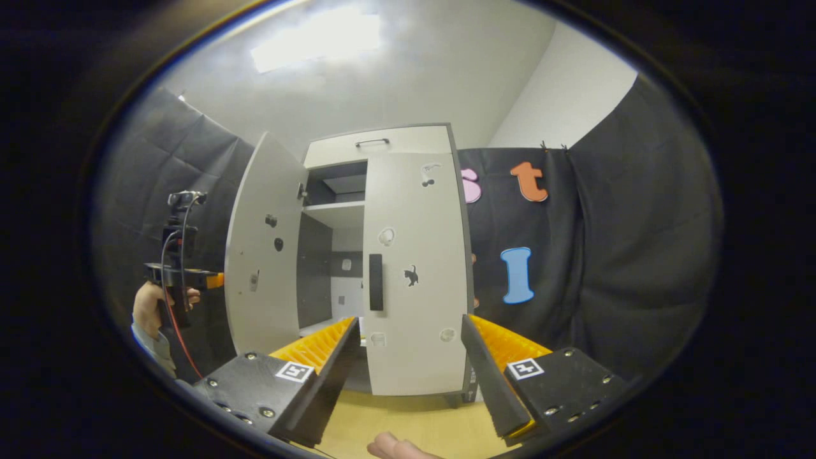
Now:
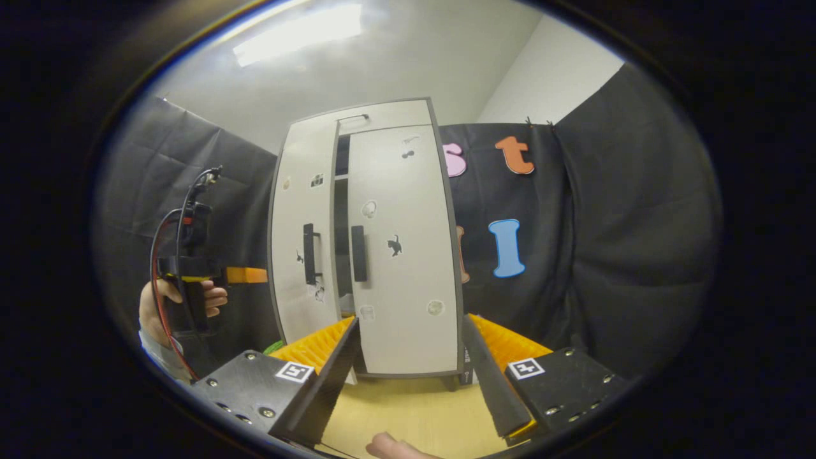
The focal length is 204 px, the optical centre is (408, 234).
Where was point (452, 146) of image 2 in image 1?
[468, 172]
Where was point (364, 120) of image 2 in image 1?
[385, 145]
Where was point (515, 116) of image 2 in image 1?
[530, 139]
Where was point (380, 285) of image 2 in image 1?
[395, 314]
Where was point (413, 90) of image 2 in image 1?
[430, 110]
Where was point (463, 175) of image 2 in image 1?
[478, 202]
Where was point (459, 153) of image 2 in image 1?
[474, 179]
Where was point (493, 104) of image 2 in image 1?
[507, 125]
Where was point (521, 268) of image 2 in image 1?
[530, 294]
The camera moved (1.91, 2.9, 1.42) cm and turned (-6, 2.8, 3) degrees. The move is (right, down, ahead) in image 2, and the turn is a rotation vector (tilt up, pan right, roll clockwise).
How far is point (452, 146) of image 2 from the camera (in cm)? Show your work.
In image 1: (468, 172)
Lens distortion: too large to triangulate
Depth ~ 107.1 cm
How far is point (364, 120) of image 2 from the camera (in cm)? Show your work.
In image 1: (385, 145)
Lens distortion: too large to triangulate
Depth ~ 59.3 cm
